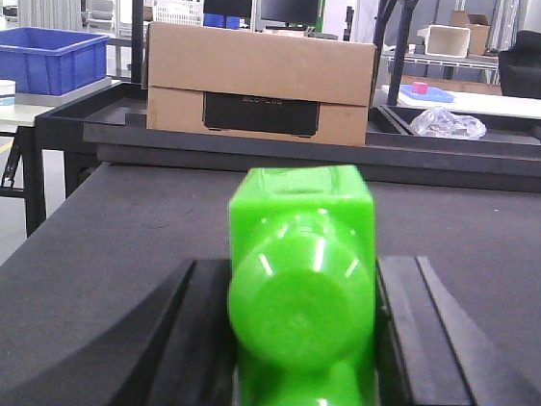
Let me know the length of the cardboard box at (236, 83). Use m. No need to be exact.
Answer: Around 0.44 m long.
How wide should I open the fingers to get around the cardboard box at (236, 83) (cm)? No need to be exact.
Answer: 21 cm, roughly.
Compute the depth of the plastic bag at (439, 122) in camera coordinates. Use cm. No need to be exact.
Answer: Close to 173 cm.
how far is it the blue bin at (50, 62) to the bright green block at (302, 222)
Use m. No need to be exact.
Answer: Roughly 1.53 m.
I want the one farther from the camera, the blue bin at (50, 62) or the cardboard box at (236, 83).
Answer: The blue bin is farther.
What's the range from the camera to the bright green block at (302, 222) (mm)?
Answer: I'd estimate 92 mm.
